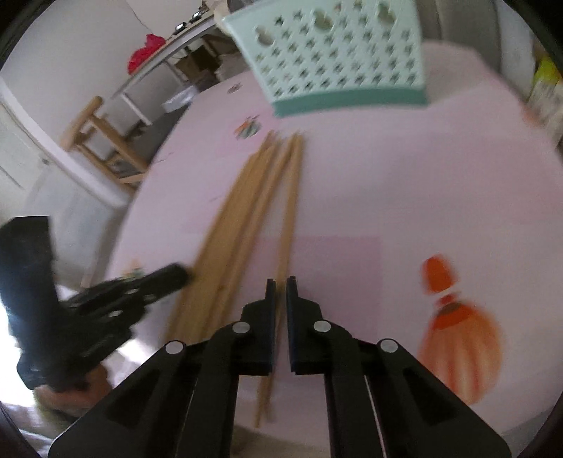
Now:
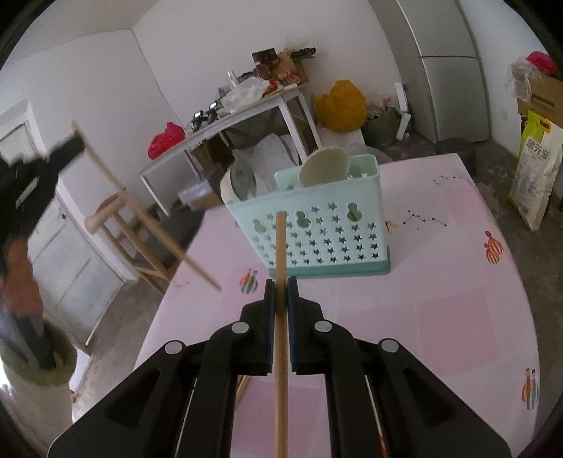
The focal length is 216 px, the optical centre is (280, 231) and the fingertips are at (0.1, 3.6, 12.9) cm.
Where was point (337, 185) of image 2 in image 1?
out of view
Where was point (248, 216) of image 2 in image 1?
[250, 25]
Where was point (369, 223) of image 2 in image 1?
[404, 30]
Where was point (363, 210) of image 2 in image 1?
[397, 12]
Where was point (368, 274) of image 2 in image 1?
[403, 107]
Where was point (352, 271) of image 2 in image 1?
[383, 101]
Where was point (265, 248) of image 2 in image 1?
[271, 69]
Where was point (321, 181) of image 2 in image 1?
out of view
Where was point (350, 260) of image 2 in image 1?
[381, 83]
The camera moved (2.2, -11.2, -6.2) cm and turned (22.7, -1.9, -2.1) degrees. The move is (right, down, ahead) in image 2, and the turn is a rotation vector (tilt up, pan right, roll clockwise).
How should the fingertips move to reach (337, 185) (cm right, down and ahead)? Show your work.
In image 1: out of view, so can't triangulate
Depth by eye ≈ 20.0 cm
Right of the camera ≈ 5.6 cm
Down from the camera ≈ -4.4 cm
From the fingertips = (right, down, depth) − fingertips = (5.6, -4.4, 20.0) − (0.1, 3.6, 12.9) = (5.5, -8.0, 7.1) cm
If I closed now, would that point be between the fingertips? no
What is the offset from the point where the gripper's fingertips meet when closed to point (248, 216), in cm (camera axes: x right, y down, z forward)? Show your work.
In image 1: (250, 25)
Lens distortion: too large to triangulate
Depth by eye ≈ 25.7 cm
Right of the camera = (x − centre x) × depth / focal length = (248 − 280) × 25.7 / 216 = -3.8 cm
Down from the camera = (y − centre y) × depth / focal length = (216 − 231) × 25.7 / 216 = -1.8 cm
From the fingertips = (right, down, depth) − fingertips = (-3.8, -1.8, 25.7) − (0.1, 3.6, 12.9) = (-3.9, -5.4, 12.8) cm
If I closed now, would that point be between the fingertips? no
